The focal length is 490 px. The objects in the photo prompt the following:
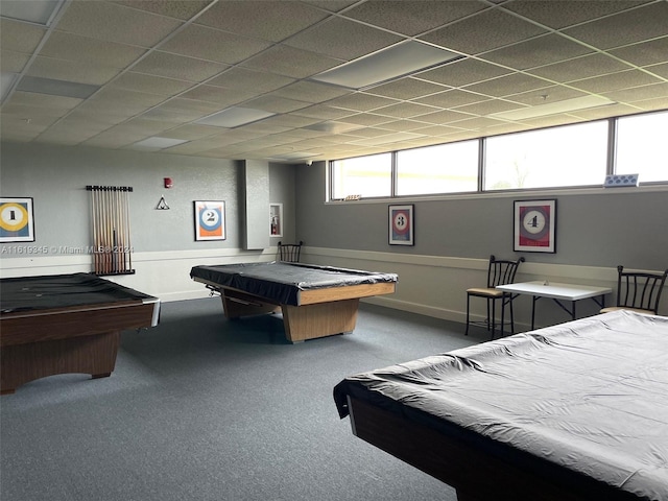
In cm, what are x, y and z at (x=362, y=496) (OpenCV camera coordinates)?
(14, 117, 231)

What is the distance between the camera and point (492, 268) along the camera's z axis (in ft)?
19.3

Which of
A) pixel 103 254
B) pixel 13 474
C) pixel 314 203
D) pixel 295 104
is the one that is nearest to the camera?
pixel 13 474

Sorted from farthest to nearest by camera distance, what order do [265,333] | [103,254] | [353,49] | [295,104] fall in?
[103,254], [265,333], [295,104], [353,49]

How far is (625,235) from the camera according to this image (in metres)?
4.78

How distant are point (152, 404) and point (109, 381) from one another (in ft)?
2.44

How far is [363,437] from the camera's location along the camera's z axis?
172cm

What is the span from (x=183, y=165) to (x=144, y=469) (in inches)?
233

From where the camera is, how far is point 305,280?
5.01 metres

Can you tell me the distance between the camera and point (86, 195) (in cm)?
689

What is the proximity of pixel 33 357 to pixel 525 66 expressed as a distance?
419cm

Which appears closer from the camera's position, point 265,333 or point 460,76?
point 460,76

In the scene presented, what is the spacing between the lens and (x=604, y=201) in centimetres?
489

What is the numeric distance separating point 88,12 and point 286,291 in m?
2.74

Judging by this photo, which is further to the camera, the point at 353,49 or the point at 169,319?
the point at 169,319

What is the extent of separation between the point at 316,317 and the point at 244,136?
247 centimetres

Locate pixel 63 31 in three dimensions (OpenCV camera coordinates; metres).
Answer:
(-1.50, -1.21, 2.69)

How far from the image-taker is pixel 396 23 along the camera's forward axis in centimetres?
262

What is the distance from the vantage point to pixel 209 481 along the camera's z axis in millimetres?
2438

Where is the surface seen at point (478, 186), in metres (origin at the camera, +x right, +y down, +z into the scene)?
(1.82, -0.81, 6.11)

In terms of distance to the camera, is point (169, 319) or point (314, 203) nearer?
point (169, 319)

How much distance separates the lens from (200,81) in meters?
3.70

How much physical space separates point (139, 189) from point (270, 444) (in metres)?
5.55
